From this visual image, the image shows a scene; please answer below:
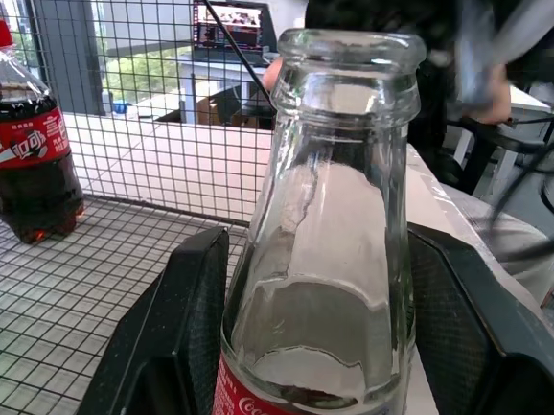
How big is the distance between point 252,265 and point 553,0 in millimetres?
136

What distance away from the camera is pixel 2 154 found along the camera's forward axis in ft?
0.817

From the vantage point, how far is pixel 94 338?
0.707 feet

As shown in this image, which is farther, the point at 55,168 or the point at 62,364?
the point at 55,168

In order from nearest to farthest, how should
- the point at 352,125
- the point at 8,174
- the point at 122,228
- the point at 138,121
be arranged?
the point at 352,125, the point at 8,174, the point at 122,228, the point at 138,121

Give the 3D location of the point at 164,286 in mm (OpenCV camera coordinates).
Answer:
(-21, 15, 72)

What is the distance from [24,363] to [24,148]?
0.140 meters

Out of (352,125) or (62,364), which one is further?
(62,364)

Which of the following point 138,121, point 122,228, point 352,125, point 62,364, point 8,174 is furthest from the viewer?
point 138,121

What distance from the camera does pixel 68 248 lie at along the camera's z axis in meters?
0.294

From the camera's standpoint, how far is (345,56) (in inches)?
2.99

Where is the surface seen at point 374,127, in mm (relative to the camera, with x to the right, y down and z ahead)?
(20, -17, 79)

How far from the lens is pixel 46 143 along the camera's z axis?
0.264 metres

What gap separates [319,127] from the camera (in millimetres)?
80

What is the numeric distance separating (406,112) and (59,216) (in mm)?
292

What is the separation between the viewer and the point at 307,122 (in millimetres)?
81

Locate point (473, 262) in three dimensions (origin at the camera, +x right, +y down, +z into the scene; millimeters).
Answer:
(39, 11, 74)

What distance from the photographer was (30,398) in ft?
0.594

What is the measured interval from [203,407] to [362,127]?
2.51 inches

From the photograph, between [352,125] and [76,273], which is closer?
[352,125]

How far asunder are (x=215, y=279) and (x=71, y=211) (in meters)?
0.265

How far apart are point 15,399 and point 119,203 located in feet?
0.668

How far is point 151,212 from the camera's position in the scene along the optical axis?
0.347 m
